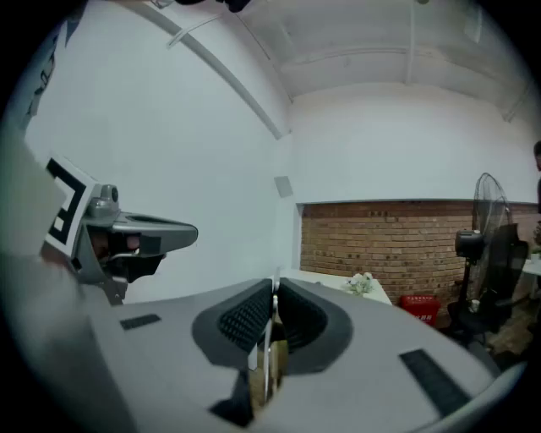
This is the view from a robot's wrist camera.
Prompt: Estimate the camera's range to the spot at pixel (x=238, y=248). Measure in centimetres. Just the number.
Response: 79.3

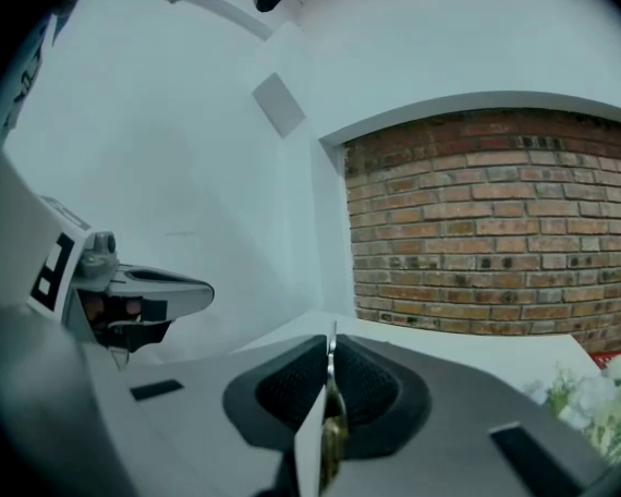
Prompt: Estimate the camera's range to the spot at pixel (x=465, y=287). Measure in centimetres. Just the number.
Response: 40.9

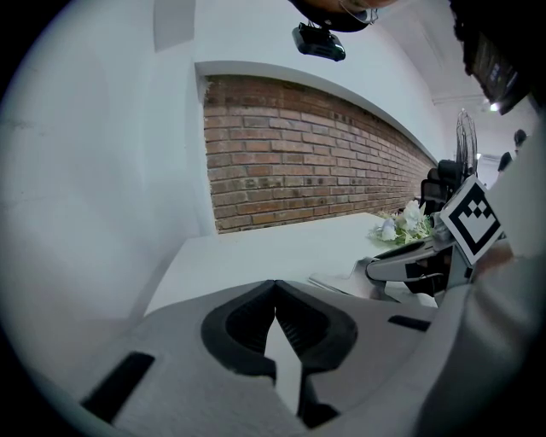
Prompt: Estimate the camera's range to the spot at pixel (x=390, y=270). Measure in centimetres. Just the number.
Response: 12.8

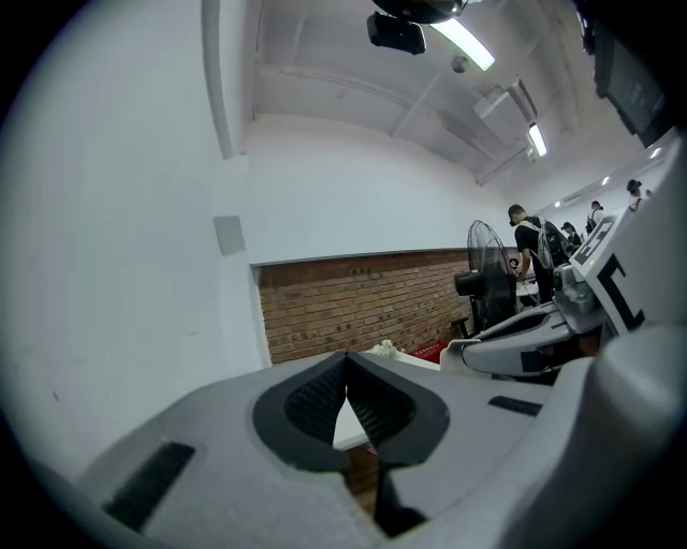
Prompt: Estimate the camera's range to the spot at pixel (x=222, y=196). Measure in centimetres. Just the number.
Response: 73.2

